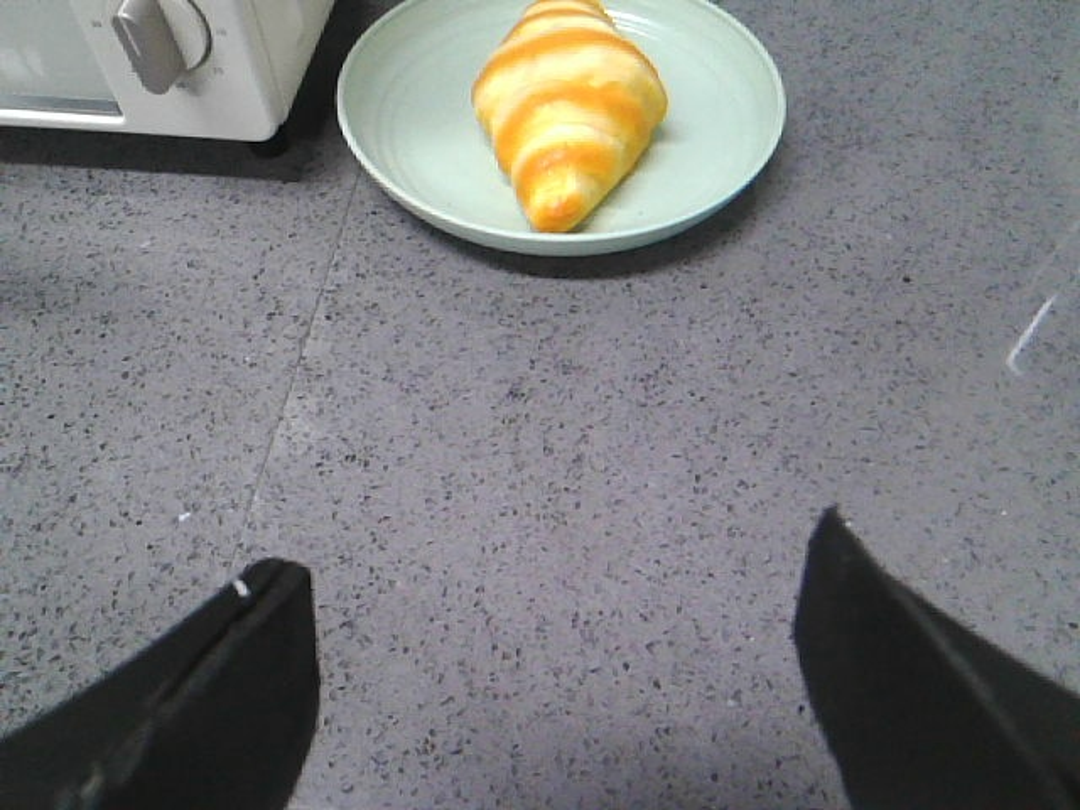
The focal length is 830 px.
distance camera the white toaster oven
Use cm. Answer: 32.0 cm
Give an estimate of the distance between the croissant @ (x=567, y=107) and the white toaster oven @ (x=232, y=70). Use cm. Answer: 13.1 cm
